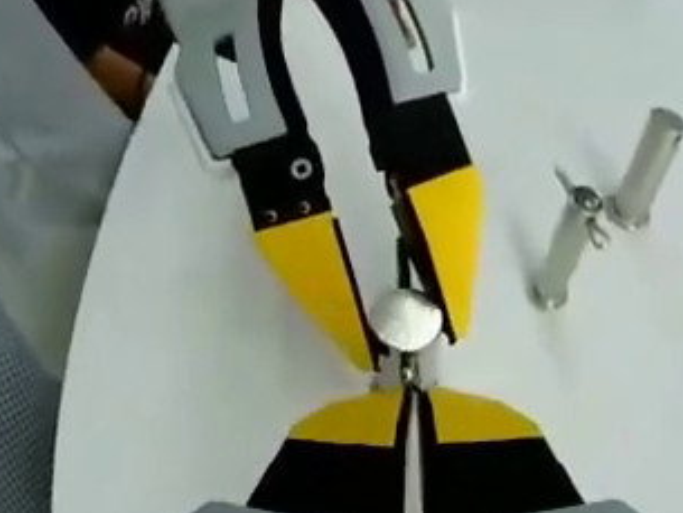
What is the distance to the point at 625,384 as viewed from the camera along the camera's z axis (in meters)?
0.17

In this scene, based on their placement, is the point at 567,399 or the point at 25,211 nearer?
the point at 567,399

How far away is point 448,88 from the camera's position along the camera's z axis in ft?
0.40

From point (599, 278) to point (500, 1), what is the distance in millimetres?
323

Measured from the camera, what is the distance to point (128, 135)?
305 millimetres

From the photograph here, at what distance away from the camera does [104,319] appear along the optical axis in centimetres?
21.1

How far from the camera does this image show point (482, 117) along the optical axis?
0.916ft

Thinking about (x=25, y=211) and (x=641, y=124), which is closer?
(x=25, y=211)

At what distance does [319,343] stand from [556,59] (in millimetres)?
285

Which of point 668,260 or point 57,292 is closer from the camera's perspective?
point 668,260

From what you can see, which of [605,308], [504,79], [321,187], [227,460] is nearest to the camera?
[321,187]

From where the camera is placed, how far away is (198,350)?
0.653 ft

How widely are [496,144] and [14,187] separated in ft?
0.93

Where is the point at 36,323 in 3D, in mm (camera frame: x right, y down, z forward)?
(-163, 42, 217)

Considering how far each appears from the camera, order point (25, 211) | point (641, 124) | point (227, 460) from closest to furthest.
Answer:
1. point (227, 460)
2. point (25, 211)
3. point (641, 124)

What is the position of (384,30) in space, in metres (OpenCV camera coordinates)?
(0.011, -0.062, 0.120)

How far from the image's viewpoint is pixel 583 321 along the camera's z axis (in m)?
0.19

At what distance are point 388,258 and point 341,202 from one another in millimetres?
44

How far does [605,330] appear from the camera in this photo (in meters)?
0.18

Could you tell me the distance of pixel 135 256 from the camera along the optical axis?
234mm

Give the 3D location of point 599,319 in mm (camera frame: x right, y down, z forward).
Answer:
(112, 31, 188)

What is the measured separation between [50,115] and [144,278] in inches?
5.12

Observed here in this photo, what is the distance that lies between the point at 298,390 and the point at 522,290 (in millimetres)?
106
